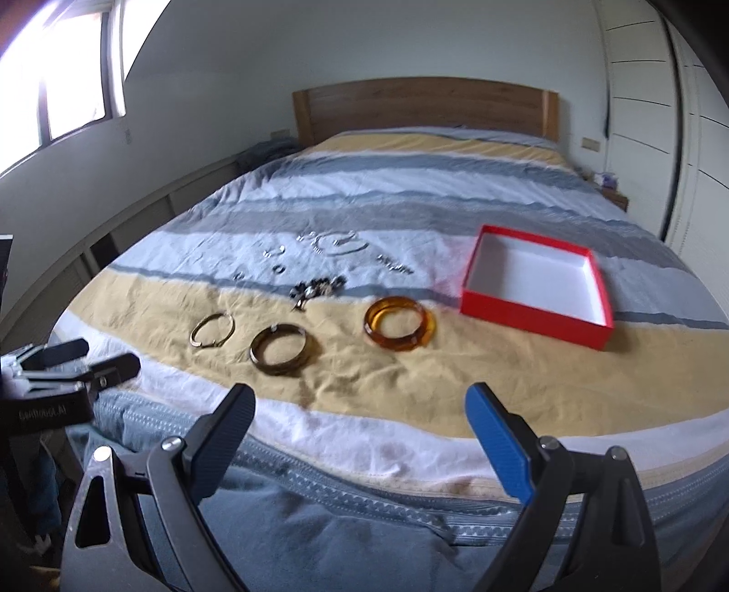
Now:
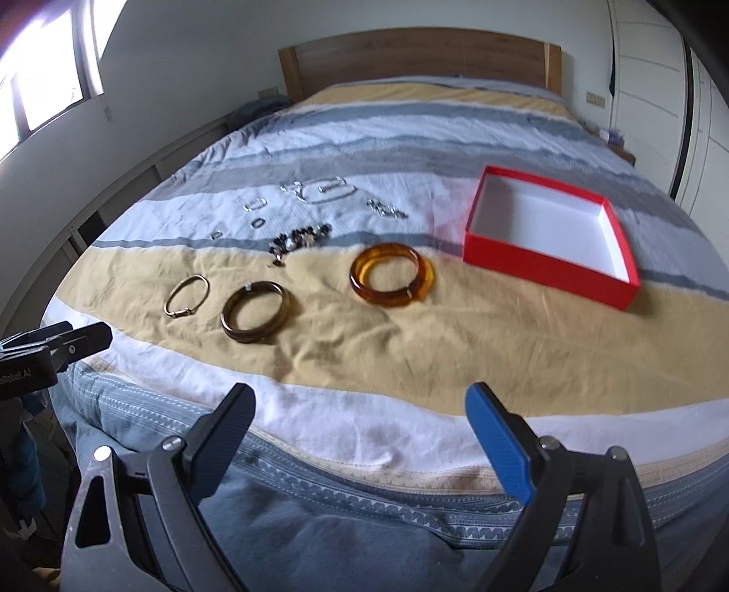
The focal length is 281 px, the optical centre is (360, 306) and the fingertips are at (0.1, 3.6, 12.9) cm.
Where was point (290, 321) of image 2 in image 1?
[312, 359]
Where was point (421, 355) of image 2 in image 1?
[423, 390]
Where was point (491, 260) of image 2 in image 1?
[484, 312]
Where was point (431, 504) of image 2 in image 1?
[432, 507]
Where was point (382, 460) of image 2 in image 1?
[392, 470]
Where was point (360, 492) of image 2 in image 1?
[375, 496]
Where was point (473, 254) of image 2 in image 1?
[468, 307]
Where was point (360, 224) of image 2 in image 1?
[371, 277]
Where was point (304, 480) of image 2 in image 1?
[328, 487]
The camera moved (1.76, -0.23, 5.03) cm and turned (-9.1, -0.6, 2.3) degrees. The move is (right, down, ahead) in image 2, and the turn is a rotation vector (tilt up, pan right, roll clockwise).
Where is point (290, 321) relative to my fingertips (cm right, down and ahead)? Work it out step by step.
Same point in image 1: (312, 359)
Lens distortion: small
Corrected for the turn = (312, 359) rotated by (9.1, 0.6, -2.3) degrees = (317, 315)
Shift in x = 317 - 290 = 27 px
Pixels from centre = 317 - 360 = -43 px
Depth = (focal length · move right - pixels from centre · move ahead) / shift = (281 · 1.76 - (-43) · 5.03) / 27 = (494.56 - (-216.29)) / 27 = 710.85 / 27 = 26.3 cm
Right of the camera ≈ -6.8 cm
Down from the camera ≈ 1.4 cm
Offset = (right, down, depth) - fingertips = (-6.8, 1.4, 26.3) - (0.1, 3.6, 12.9) = (-6.9, -2.2, 13.4) cm
If I closed now, would that point be between the fingertips? no
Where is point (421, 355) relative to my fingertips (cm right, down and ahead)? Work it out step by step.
Same point in image 1: (423, 390)
Lens distortion: too large to triangulate
Depth by eye ≈ 21.1 cm
Right of the camera ≈ 4.7 cm
Down from the camera ≈ 3.8 cm
Offset = (right, down, depth) - fingertips = (4.7, 3.8, 21.1) - (0.1, 3.6, 12.9) = (4.6, 0.2, 8.2) cm
If I closed now, would that point be between the fingertips? no
